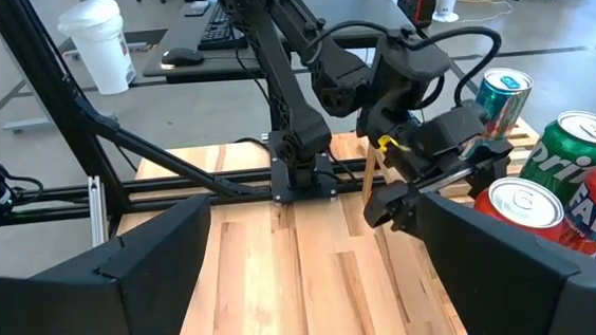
Picture a shutter sliding up over the image from the bottom. Which gets covered first: the lid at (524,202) or the green sprite can at (578,144)?
Answer:
The lid.
Would panning the wrist camera slightly left bring the lid nearer the image centre?
Answer:
No.
If a horizontal line sweeps down the photo from its top edge, which would it touch first, the lid or the green sprite can at (578,144)?
Answer:
The green sprite can.
